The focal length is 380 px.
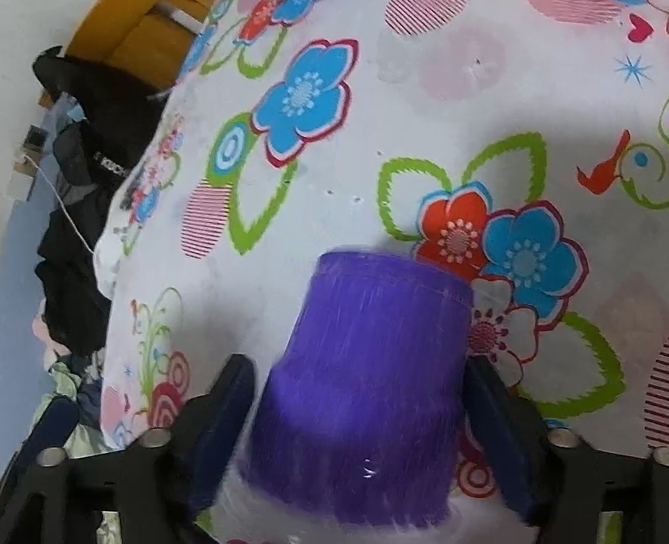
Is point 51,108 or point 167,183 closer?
point 167,183

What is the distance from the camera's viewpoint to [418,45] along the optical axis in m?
0.172

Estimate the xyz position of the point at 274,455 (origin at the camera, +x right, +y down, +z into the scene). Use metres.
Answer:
(-0.016, 0.046, 0.087)

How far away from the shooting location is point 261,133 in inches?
9.19

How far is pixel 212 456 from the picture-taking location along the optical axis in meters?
0.078

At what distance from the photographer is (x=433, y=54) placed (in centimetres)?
16.5

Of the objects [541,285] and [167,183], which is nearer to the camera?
[541,285]

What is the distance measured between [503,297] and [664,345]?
63 millimetres

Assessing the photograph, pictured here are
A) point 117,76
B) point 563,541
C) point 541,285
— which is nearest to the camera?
point 563,541

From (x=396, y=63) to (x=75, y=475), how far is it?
216mm

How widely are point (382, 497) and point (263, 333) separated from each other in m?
0.126

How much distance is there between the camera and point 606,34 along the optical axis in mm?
111

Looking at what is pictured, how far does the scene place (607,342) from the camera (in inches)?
3.95

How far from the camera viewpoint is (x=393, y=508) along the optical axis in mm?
79

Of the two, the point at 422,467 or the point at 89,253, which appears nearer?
the point at 422,467

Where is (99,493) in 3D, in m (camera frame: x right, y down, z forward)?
(-0.055, 0.051, 0.065)

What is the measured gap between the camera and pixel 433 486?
3.44 inches

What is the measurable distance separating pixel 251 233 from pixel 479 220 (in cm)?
13.1

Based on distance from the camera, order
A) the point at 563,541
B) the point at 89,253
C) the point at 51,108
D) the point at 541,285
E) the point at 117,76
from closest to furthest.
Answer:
the point at 563,541 → the point at 541,285 → the point at 117,76 → the point at 89,253 → the point at 51,108

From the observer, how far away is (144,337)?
275 mm

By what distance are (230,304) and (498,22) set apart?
0.694ft

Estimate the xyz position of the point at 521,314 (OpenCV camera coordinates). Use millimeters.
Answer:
(65, 15, 121)

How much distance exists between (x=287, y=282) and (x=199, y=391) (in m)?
0.096
